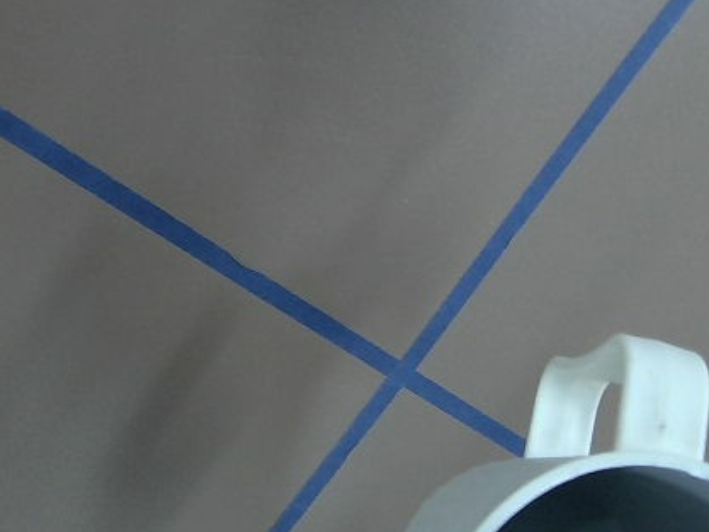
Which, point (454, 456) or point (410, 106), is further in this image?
point (454, 456)

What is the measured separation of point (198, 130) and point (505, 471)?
0.646ft

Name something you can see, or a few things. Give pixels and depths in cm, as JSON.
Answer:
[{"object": "cup", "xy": [623, 417], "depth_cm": 17.0}]

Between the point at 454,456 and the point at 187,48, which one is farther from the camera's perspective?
the point at 454,456

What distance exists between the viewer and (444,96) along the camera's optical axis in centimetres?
33.9

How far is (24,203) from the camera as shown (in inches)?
12.36

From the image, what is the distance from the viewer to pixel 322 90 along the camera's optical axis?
1.070 ft

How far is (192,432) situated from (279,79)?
163mm

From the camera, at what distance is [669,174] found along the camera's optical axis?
376 mm

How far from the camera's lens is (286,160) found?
33.2cm

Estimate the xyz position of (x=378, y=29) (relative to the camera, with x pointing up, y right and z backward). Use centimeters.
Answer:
(9.7, 1.0, -32.3)

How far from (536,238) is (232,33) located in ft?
0.548

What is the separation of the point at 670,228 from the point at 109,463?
287mm

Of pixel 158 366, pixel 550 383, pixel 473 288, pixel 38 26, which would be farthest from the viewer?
pixel 473 288

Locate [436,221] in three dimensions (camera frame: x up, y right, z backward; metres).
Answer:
(0.020, 0.037, -0.357)

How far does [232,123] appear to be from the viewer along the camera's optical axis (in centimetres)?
32.2

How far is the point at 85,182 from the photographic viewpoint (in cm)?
31.7

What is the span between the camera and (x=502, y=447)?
406 millimetres
